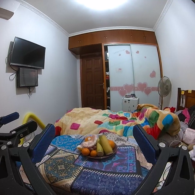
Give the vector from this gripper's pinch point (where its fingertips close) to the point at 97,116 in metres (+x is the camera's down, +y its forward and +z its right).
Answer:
(0.179, 0.954, 0.001)

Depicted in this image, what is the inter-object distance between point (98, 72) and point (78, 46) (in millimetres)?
1020

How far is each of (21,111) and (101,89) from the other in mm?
2318

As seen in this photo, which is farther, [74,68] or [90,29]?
[74,68]

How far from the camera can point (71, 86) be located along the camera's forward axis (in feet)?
8.68

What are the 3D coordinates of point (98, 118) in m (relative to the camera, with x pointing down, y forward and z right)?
(0.228, 1.005, 0.015)

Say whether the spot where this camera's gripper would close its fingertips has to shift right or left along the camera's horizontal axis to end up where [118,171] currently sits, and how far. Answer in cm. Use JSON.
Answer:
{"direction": "right", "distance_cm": 9.2}

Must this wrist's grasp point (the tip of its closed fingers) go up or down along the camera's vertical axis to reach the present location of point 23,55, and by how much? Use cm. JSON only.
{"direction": "up", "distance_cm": 66.6}

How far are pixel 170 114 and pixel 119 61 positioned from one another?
1.90m

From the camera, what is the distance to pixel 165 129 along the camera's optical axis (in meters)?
0.55

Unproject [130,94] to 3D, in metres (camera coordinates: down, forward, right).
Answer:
(-0.068, 2.001, 0.756)

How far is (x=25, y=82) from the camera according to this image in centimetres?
104.4

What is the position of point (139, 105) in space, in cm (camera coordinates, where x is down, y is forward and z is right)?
(10.3, 120.7, 59.3)

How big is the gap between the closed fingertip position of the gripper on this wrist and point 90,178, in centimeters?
28.1

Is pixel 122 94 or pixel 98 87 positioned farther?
pixel 98 87

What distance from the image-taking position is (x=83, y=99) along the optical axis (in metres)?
3.12

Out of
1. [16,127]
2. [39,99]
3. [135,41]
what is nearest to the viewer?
[16,127]

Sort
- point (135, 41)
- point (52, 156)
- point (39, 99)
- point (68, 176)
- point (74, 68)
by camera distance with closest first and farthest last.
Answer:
point (68, 176) < point (52, 156) < point (39, 99) < point (135, 41) < point (74, 68)

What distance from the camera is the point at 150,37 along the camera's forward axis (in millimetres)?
1823

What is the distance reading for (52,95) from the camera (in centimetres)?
178.6

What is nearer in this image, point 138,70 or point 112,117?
point 112,117

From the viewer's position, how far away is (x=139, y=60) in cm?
202.7

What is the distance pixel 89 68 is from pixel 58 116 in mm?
1819

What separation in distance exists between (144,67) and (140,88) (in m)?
0.56

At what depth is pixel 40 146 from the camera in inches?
2.80

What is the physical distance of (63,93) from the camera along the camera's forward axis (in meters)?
2.25

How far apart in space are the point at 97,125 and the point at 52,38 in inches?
80.70
